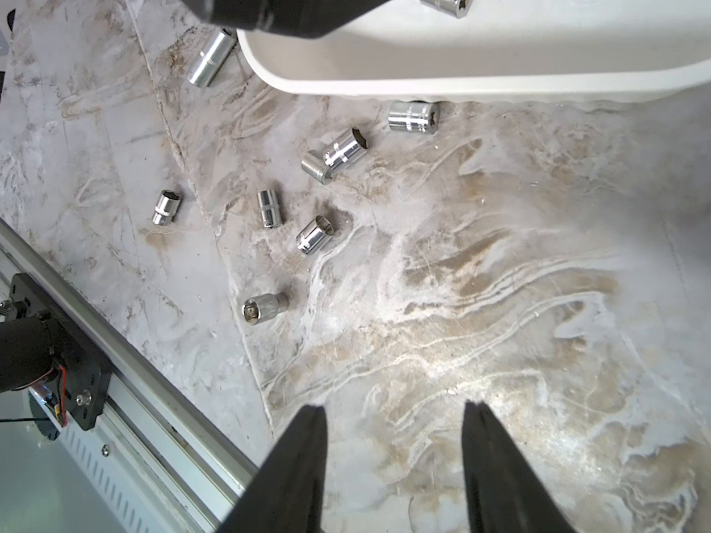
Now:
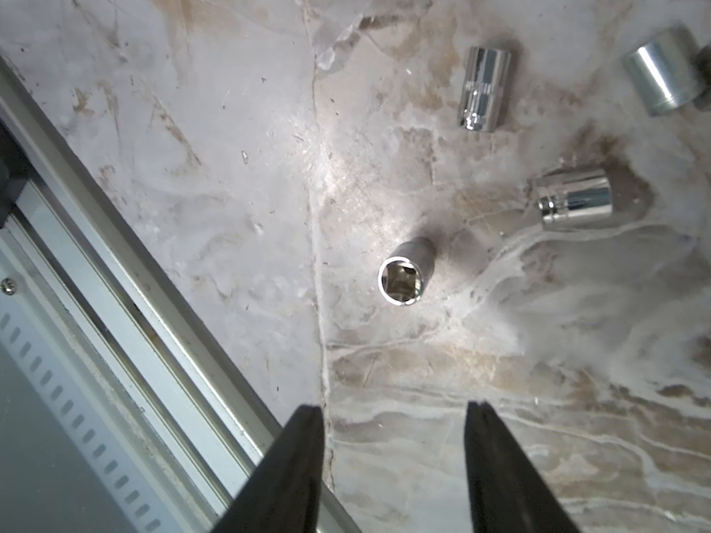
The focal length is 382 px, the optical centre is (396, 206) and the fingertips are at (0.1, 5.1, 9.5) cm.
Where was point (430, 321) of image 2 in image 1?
[299, 339]
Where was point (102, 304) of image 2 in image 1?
[155, 436]
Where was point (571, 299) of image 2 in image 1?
[347, 286]
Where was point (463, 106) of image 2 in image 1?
[266, 219]
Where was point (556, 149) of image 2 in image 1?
[310, 217]
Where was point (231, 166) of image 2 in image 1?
[195, 306]
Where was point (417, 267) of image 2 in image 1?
[271, 306]
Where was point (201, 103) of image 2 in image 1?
[177, 281]
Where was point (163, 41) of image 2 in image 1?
[157, 261]
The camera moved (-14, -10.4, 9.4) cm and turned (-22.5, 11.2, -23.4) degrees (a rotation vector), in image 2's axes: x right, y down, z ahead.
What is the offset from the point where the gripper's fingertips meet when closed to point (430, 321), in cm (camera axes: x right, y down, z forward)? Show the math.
Match in image 1: (299, 339)
Lens distortion: small
With the camera's turn undone = (299, 339) rotated by (22.5, -11.2, 23.4) degrees = (203, 125)
Parallax in x = 203 - 430 = -227 px
Pixels from centre = 203 - 396 = -193 px
Depth = (focal length * move right - pixels from centre * move ahead) / parallax = (382 * (-14) - (-193) * 9.4) / (-227) = (-5348 - (-1814.2)) / (-227) = -3533.8 / (-227) = 15.6 cm
Right of the camera ≈ 1.4 cm
Down from the camera ≈ 4.4 cm
Offset = (right, down, depth) - fingertips = (1.4, 4.4, 15.6) - (0.1, 5.1, 9.5) = (1.3, -0.7, 6.1) cm
Would the fingertips close on that exact spot? no
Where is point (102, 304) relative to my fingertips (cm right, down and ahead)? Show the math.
Match in image 1: (155, 436)
Lens distortion: small, but non-square pixels can throw off triangulation
Estimated depth ≈ 21.7 cm
Right of the camera ≈ -16.7 cm
Down from the camera ≈ 5.2 cm
Offset = (right, down, depth) - fingertips = (-16.7, 5.2, 21.7) - (0.1, 5.1, 9.5) = (-16.8, 0.1, 12.2) cm
Would the fingertips close on that exact spot? no
